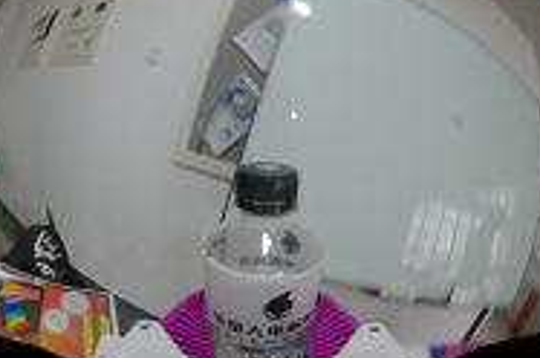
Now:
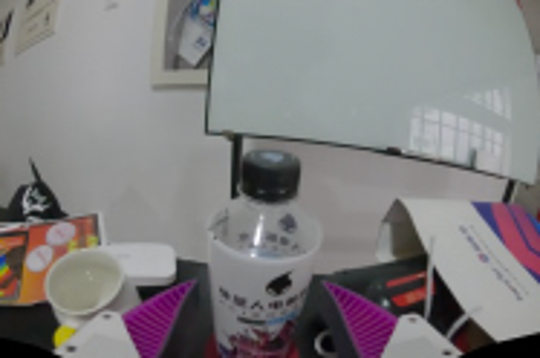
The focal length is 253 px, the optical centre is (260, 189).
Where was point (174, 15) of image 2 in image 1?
[209, 97]
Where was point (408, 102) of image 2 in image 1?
[401, 247]
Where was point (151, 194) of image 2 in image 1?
[150, 258]
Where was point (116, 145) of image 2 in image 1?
[128, 203]
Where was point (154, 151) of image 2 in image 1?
[162, 221]
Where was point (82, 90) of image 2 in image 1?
[106, 137]
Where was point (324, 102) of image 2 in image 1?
[325, 241]
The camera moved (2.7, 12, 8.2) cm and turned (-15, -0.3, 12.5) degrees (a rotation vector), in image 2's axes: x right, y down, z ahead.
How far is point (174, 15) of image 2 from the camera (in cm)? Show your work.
In image 1: (209, 97)
Lens distortion: too large to triangulate
Depth by eye ≈ 77.5 cm
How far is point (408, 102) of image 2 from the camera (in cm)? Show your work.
In image 1: (401, 247)
Lens distortion: too large to triangulate
Depth by eye ≈ 48.1 cm
